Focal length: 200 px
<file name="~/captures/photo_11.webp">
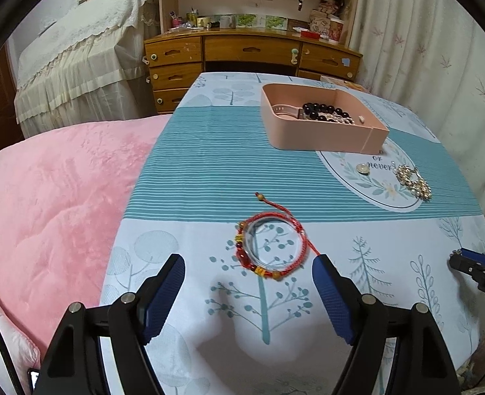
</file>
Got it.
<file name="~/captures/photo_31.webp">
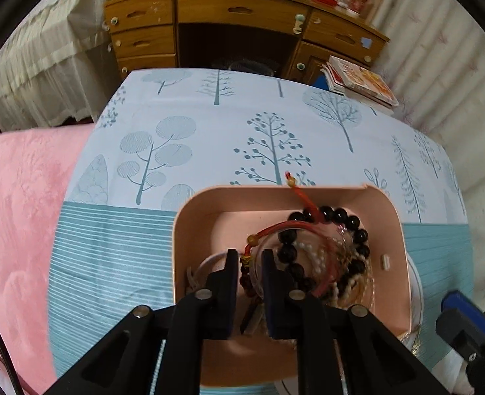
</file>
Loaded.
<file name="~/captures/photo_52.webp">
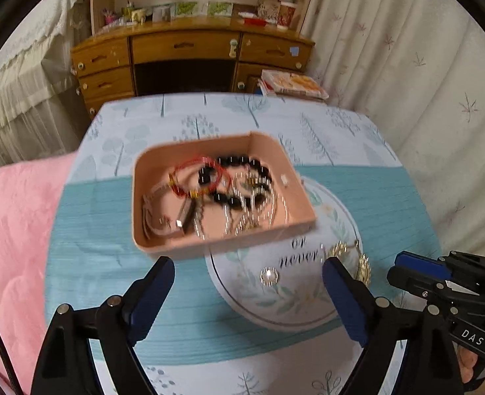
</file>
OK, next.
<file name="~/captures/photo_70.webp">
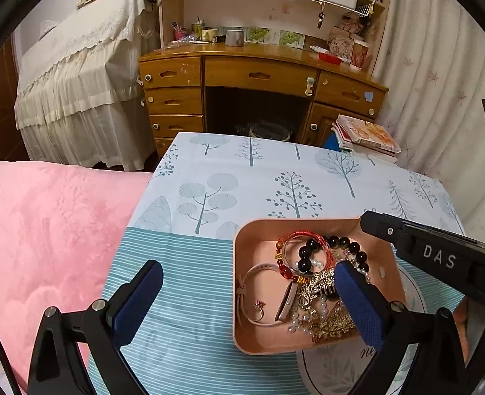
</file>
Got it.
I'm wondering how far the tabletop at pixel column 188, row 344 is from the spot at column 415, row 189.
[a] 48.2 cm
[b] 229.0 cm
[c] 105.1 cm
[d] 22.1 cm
[a]
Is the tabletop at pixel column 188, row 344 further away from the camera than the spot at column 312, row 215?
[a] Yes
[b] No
[b]
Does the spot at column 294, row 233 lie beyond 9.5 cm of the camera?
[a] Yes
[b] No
[a]
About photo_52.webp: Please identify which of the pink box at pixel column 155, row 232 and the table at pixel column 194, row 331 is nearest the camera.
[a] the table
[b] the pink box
[a]
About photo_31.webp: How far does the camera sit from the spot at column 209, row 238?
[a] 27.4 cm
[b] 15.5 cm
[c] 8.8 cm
[b]
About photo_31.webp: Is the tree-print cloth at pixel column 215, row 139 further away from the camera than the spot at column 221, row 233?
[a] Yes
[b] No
[a]
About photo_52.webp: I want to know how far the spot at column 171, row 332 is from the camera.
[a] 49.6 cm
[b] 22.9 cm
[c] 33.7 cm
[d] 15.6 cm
[d]
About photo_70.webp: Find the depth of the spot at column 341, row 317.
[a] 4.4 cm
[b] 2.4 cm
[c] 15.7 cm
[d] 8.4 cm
[c]
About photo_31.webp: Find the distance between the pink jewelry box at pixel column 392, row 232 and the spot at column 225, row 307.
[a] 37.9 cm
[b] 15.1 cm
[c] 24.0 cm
[b]
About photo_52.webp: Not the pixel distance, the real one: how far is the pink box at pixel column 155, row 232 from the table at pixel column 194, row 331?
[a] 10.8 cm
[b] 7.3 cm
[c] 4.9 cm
[a]
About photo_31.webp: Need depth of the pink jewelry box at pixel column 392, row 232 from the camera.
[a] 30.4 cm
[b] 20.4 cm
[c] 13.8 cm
[c]
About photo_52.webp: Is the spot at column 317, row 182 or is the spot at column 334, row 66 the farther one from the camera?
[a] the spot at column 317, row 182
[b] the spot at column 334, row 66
[b]
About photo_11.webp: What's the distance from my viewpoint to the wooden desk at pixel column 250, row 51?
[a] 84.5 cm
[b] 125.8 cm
[a]
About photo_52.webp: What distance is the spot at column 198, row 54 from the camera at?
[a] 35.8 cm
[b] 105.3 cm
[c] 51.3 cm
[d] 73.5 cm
[d]
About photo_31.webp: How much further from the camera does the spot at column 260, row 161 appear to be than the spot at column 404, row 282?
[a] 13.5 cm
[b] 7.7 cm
[b]
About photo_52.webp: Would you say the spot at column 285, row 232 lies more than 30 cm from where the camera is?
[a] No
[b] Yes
[a]
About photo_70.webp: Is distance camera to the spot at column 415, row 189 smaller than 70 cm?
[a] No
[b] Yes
[b]
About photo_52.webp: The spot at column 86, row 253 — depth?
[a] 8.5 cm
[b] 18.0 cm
[b]
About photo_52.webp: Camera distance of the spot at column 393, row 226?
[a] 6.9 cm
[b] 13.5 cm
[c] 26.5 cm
[c]
